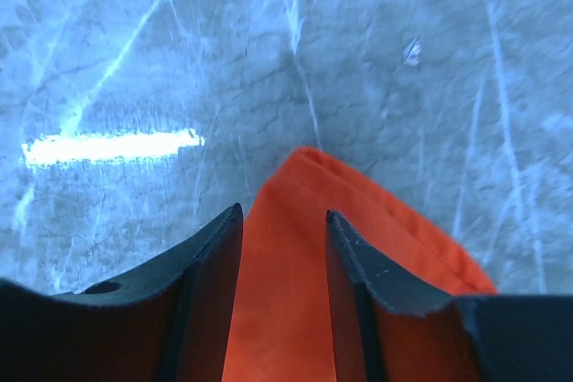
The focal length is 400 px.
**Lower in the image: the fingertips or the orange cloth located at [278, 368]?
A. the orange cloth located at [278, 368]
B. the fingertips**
A

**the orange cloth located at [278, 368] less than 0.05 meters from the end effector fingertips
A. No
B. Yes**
A

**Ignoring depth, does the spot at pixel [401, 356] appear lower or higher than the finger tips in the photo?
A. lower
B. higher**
A

